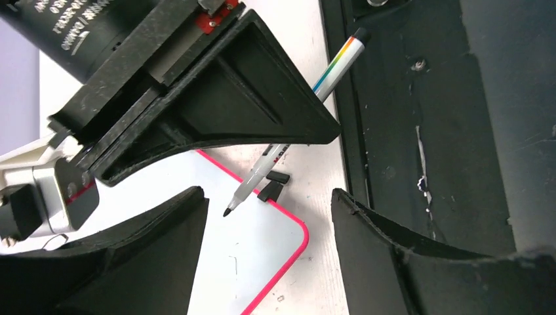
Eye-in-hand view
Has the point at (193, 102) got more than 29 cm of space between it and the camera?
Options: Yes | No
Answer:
No
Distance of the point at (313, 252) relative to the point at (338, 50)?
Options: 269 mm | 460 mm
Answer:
269 mm
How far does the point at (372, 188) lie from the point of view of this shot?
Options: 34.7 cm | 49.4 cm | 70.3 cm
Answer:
34.7 cm
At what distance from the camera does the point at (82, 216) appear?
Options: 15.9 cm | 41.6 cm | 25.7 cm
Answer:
15.9 cm
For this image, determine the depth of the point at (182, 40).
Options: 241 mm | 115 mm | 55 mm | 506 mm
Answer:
115 mm
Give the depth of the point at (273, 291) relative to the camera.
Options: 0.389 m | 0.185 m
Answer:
0.389 m
